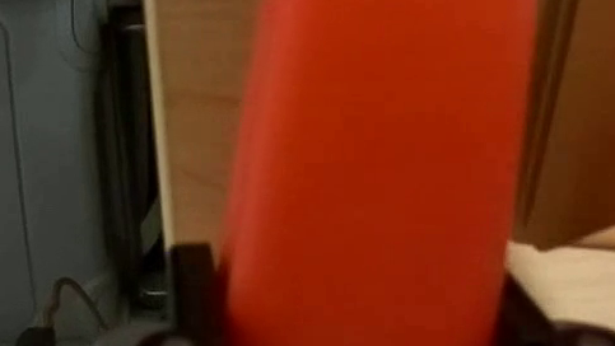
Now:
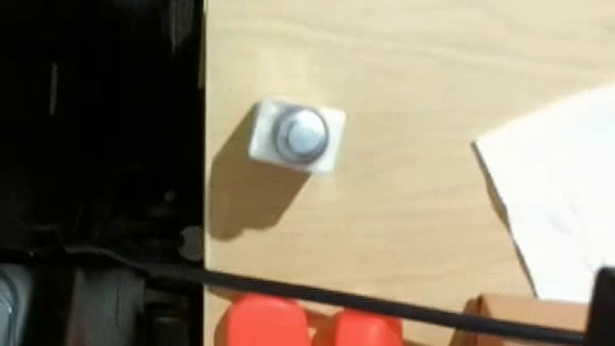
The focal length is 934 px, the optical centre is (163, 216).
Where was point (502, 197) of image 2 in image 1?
out of view
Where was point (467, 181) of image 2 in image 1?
out of view
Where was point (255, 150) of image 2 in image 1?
out of view
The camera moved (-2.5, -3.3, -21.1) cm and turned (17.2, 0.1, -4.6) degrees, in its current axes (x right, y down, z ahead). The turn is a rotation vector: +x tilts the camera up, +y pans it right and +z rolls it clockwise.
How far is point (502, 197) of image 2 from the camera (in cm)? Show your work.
In image 1: out of view, so can't triangulate
Estimated depth ≈ 37.9 cm
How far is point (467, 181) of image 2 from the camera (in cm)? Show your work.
In image 1: out of view, so can't triangulate
Estimated depth ≈ 38.0 cm
